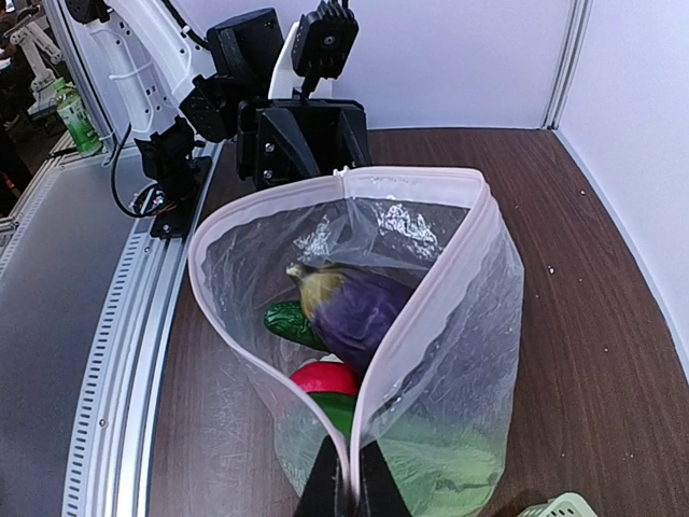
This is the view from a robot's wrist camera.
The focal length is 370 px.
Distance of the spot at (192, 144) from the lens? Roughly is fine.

approximately 21 inches

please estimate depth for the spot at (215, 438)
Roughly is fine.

approximately 14 inches

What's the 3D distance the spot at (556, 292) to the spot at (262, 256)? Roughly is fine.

approximately 16 inches

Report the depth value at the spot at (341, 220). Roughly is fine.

approximately 8 inches

